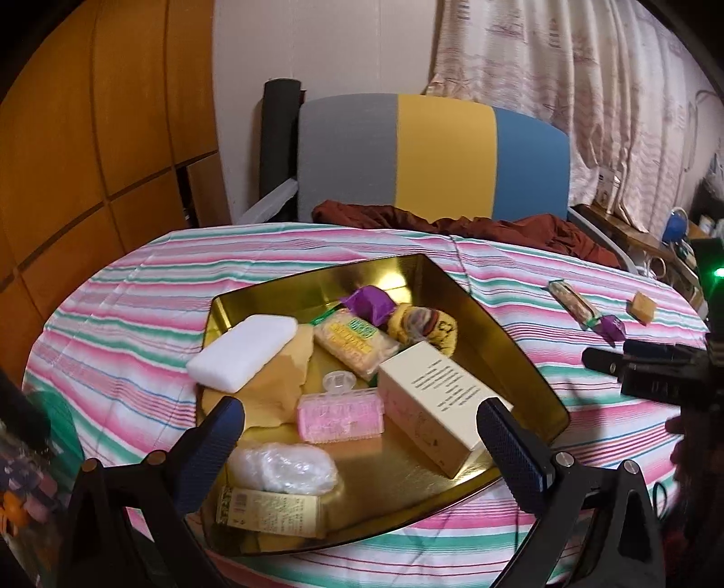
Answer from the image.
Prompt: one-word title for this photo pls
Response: Tabletop

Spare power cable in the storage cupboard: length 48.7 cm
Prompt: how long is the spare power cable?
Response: 48.7 cm

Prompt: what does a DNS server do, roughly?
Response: turns domain names into IP addresses

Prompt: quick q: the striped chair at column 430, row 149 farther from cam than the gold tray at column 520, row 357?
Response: Yes.

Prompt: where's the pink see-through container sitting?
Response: It's in the shiny gold tray.

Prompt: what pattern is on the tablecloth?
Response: multicoloured stripes

